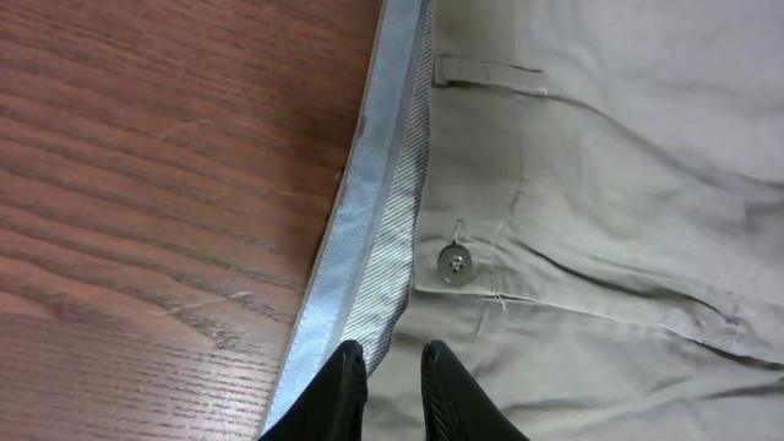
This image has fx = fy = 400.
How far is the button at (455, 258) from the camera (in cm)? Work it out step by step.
Physical size ≈ 1.8 cm
Endpoints: (455, 244), (455, 284)
Apparent size = 284 - 244 = 40 px
Distance = focal length × physical size / apparent size = 400 × 1.8 / 40 = 18.0 cm
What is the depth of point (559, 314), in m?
0.191
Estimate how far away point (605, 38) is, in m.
0.188
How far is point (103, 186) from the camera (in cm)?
15.4
